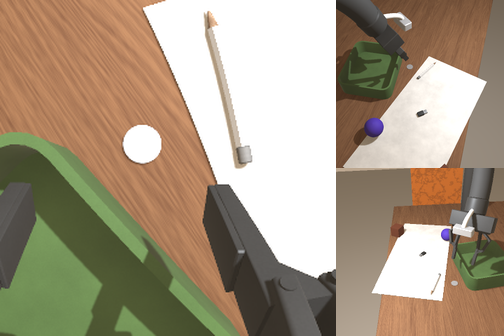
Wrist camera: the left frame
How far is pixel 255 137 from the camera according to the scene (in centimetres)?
20.6

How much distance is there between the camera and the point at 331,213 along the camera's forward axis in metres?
0.21

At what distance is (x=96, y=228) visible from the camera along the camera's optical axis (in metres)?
0.19

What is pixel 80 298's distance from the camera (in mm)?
190

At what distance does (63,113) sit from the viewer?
0.19m

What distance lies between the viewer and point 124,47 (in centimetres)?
19.9

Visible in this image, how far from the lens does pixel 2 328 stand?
183 mm

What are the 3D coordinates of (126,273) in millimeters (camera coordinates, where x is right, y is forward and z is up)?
(-25, 194, -68)

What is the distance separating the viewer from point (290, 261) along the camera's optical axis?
0.21 metres

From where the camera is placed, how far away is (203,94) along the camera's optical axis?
203mm

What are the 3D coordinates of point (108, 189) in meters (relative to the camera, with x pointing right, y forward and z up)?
(-0.037, 0.197, -0.014)
